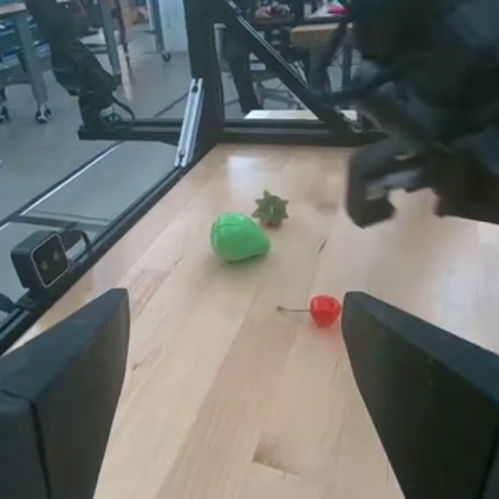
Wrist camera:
To be in line with the small red round toy fruit seen at (326,307), the fingertips should slide ten centimetres right.
The axial distance from the jaws to the small red round toy fruit seen at (326,307) is twenty-three centimetres.
